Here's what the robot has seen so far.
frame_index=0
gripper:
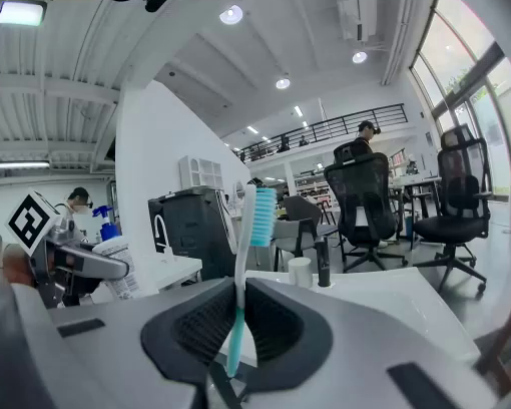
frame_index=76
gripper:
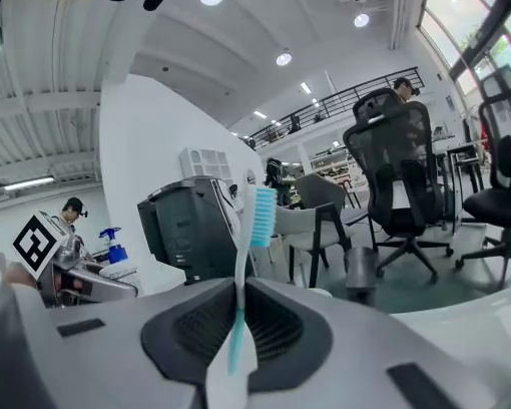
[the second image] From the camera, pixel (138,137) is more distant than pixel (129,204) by 0.77m.
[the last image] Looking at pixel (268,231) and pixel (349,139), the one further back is pixel (349,139).
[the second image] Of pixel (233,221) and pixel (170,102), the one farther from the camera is pixel (170,102).
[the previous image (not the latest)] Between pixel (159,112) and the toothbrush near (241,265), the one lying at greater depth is pixel (159,112).
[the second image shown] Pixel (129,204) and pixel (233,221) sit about 0.99m from each other.
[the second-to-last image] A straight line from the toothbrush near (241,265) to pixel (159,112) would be 3.45m long.
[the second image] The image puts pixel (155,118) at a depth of 2.17m.
